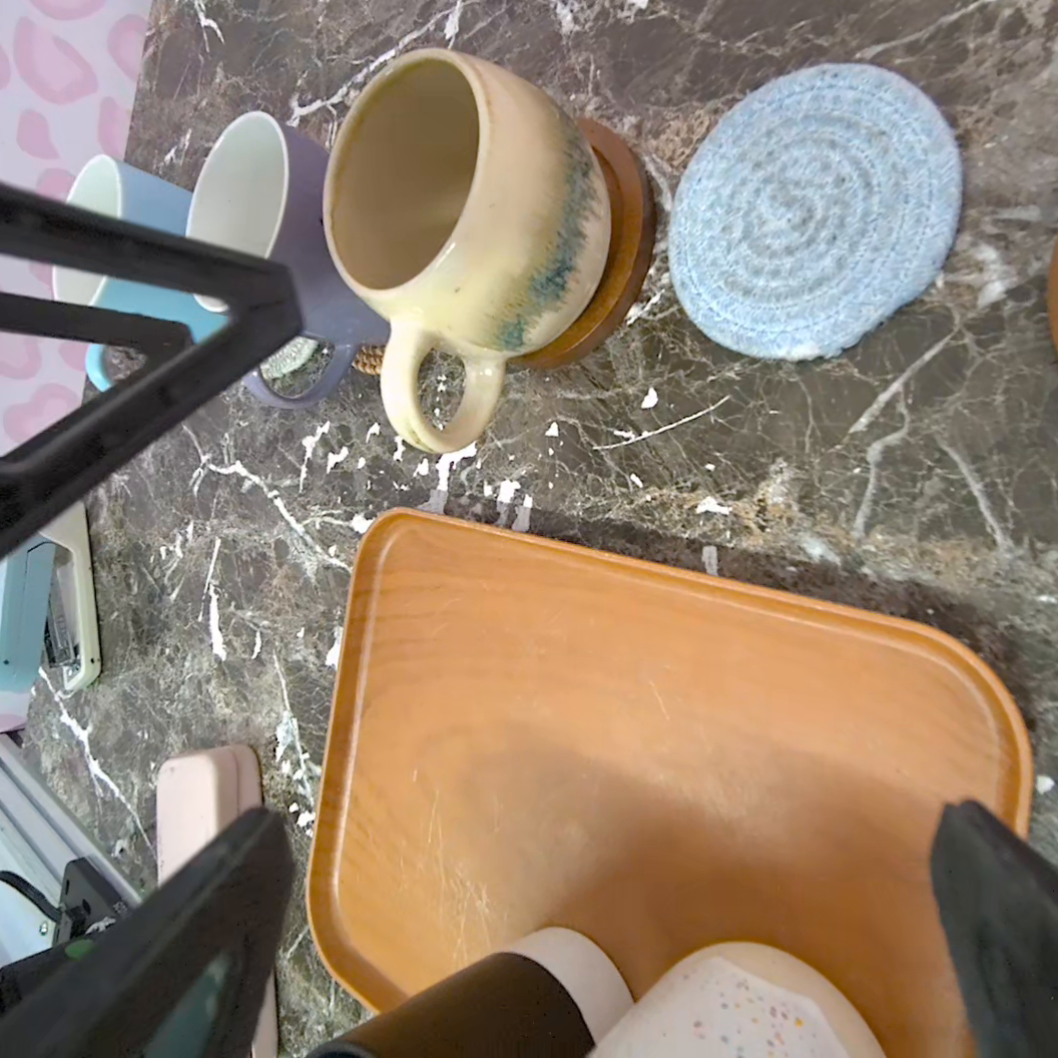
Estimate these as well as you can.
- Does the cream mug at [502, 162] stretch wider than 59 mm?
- Yes
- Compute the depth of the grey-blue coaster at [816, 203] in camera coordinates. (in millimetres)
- 249 mm
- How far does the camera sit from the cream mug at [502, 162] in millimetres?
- 221 mm
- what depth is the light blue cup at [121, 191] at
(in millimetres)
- 338 mm
